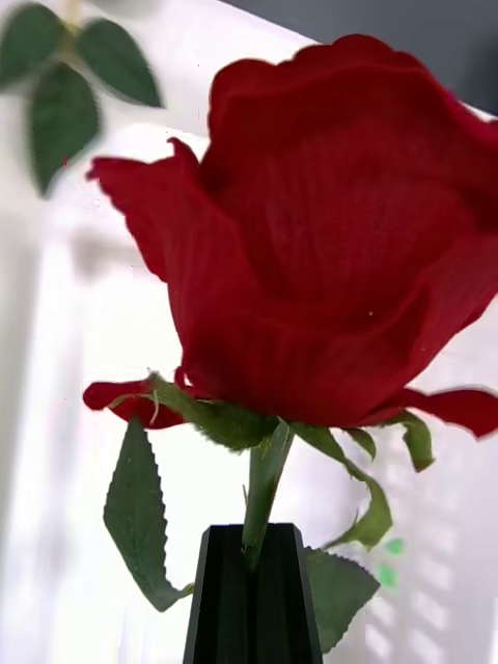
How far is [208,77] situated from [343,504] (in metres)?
0.324

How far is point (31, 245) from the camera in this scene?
240mm

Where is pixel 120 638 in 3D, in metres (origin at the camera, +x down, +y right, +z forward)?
(0.196, -0.079, 0.259)

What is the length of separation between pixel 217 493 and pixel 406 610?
0.155 metres

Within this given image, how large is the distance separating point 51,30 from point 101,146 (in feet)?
0.213

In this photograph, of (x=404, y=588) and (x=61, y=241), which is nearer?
(x=61, y=241)

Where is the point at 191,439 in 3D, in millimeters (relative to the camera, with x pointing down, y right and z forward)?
(71, -35, 274)

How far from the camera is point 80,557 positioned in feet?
0.821

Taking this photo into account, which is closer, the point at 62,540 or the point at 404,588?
the point at 62,540

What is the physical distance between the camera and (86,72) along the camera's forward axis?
241mm

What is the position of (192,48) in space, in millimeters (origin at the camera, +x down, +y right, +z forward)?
(-191, -34, 269)

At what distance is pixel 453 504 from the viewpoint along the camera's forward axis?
26.0 cm

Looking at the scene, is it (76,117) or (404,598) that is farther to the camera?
(404,598)

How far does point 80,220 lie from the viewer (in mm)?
249

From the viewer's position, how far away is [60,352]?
0.247 m

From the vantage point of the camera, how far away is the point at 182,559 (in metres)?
0.271

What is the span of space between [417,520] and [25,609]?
25.8 centimetres

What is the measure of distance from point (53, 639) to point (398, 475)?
0.823 feet

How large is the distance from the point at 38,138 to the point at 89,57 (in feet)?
0.186

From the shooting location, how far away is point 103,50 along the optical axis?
9.45 inches

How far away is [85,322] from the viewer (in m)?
0.252
